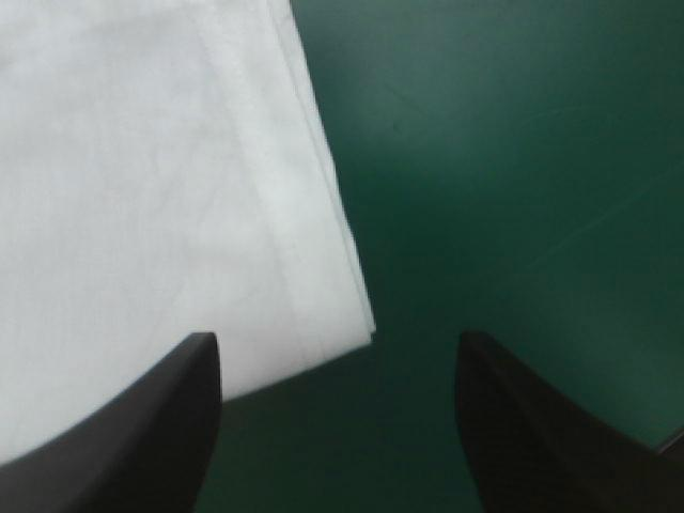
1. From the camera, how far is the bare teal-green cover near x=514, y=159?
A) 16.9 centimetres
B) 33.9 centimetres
A
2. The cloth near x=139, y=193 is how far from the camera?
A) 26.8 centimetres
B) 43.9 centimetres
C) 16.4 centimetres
C
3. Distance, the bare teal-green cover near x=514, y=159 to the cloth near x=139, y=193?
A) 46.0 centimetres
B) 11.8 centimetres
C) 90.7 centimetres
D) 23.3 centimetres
B
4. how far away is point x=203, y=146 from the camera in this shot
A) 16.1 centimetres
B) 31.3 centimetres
A
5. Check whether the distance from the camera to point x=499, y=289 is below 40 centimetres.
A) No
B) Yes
B
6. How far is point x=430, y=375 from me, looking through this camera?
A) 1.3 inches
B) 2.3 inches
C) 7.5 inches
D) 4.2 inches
C
